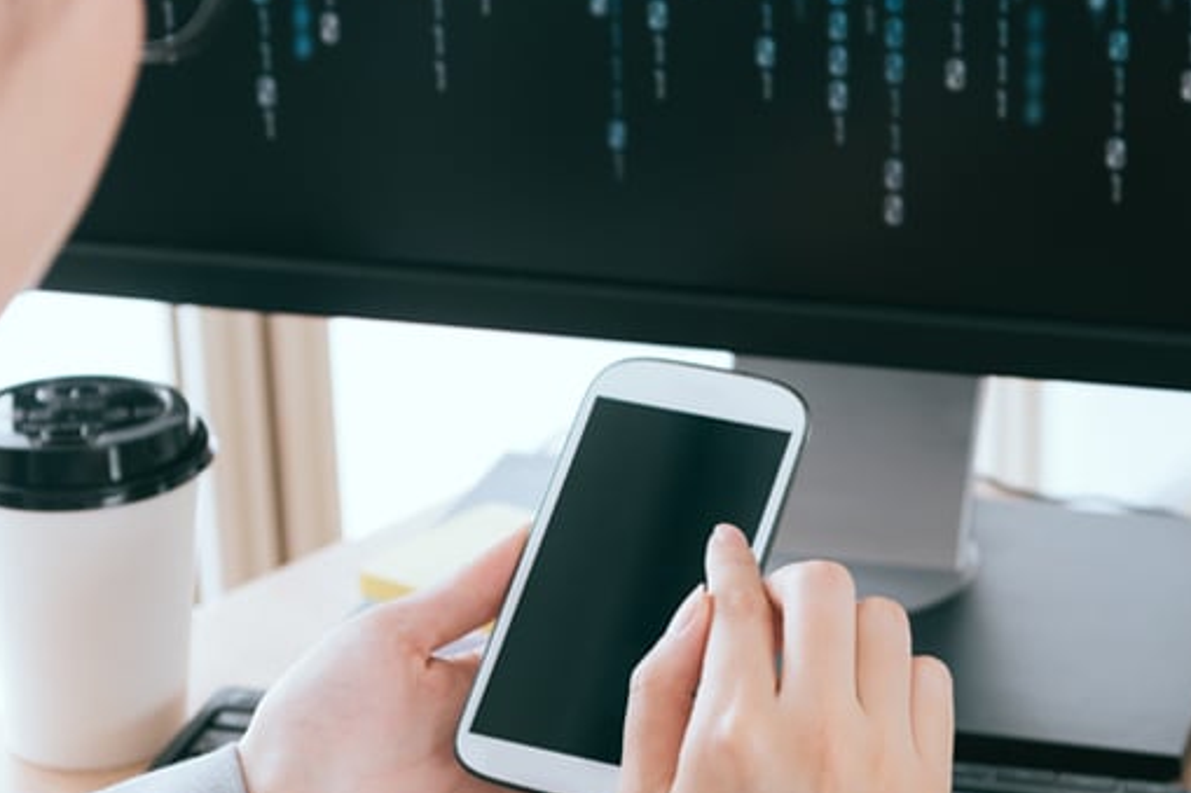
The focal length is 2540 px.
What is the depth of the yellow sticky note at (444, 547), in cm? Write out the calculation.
Edge pixels: (359, 589), (528, 510)
True size ≈ 7.6 cm
Size in the image = sqrt((528 - 359)^2 + (589 - 510)^2) = 187 px
Distance from the camera = focal length * true size / size in the image = 2540 * 7.6 / 187 = 103.2 cm
